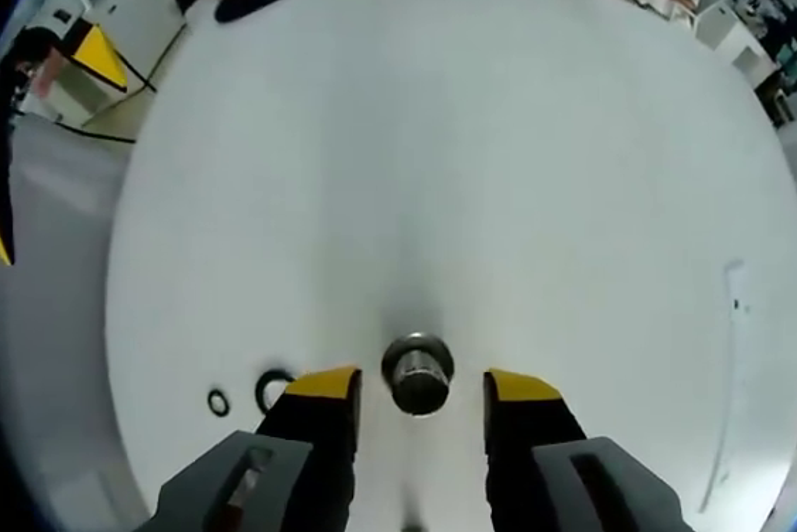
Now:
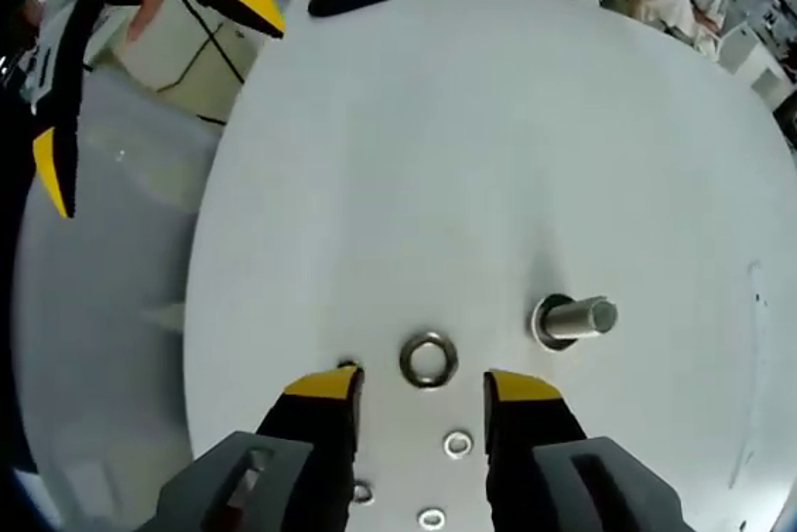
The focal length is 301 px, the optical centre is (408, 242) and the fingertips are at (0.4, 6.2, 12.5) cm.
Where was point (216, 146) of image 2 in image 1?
[126, 169]
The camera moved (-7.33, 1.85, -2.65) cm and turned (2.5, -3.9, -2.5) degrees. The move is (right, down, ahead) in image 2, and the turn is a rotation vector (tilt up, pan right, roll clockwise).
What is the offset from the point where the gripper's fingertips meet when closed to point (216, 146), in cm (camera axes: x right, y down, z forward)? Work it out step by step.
In image 1: (126, 169)
Lens distortion: too large to triangulate
Estimated depth: about 23.6 cm
Right of the camera: about -18.5 cm
Down from the camera: about -9.3 cm
From the fingertips = (right, down, depth) - fingertips = (-18.5, -9.3, 23.6) - (0.4, 6.2, 12.5) = (-18.9, -15.5, 11.1) cm
Is that point where the fingertips would close? no
